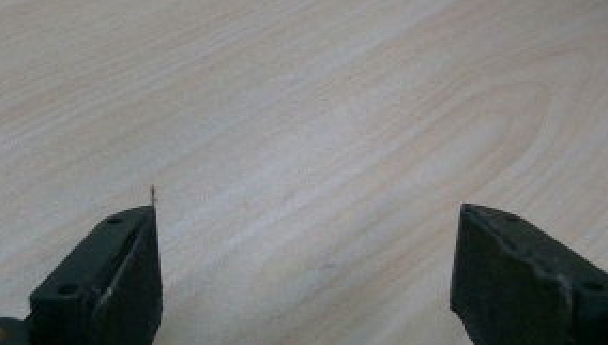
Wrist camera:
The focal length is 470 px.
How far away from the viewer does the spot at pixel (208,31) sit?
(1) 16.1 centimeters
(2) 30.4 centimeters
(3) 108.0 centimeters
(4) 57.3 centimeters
1
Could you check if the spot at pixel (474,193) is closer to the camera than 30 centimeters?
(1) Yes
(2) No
1
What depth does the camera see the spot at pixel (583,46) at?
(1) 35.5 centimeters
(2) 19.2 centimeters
2
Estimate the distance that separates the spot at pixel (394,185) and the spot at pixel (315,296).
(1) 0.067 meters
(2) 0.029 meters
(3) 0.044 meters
3
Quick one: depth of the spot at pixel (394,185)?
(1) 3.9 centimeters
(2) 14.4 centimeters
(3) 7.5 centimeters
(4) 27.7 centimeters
2
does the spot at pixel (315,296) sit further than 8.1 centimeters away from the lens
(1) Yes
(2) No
1
